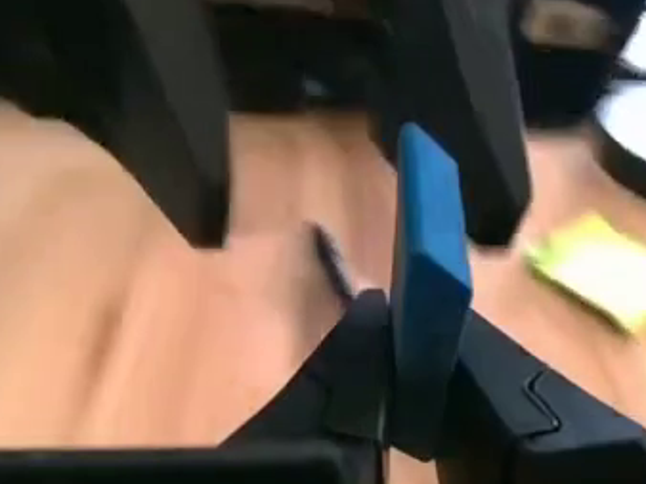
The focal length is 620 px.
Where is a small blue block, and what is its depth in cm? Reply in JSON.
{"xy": [430, 276], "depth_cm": 7.0}
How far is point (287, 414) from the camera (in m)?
0.064
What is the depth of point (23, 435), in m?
0.262
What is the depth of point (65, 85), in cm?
10.9
